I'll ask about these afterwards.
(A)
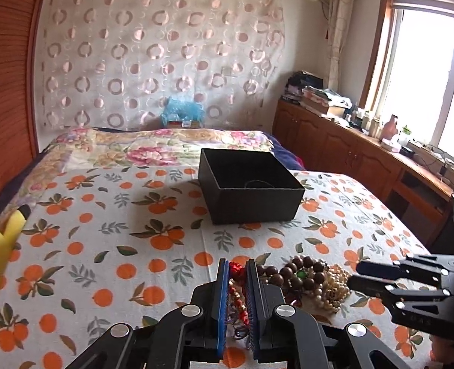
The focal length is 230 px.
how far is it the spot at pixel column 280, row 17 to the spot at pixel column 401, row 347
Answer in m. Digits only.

2.51

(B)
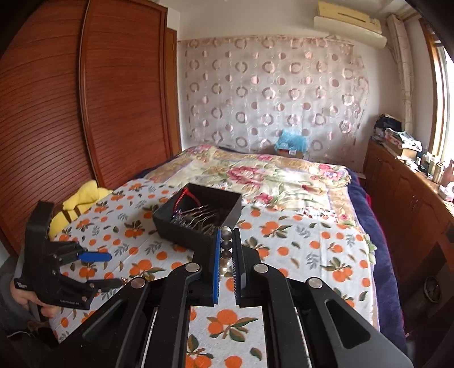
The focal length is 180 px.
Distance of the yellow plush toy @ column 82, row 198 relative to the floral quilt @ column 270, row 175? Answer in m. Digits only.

1.10

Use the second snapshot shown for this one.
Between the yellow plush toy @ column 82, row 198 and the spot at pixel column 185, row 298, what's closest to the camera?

spot at pixel column 185, row 298

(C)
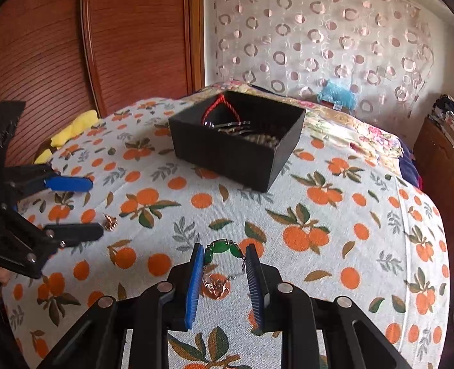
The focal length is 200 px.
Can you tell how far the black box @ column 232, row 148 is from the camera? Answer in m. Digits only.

0.19

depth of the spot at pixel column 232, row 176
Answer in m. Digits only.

0.21

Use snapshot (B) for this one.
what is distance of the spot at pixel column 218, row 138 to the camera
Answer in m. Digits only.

2.27

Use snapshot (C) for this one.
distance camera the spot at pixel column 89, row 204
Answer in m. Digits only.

0.19

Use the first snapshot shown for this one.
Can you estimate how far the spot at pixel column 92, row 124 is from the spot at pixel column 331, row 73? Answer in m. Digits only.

2.29

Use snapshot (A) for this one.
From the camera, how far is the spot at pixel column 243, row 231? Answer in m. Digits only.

0.30

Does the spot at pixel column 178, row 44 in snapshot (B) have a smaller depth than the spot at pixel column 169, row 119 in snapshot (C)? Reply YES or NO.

NO

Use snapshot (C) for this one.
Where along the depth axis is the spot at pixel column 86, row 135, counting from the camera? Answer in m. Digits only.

0.33

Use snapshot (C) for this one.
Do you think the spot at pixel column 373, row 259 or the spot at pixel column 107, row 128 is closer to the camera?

spot at pixel column 373, row 259

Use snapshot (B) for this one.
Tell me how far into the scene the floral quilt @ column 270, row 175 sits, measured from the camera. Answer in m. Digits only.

1.17

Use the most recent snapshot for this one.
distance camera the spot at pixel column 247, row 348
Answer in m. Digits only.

0.10

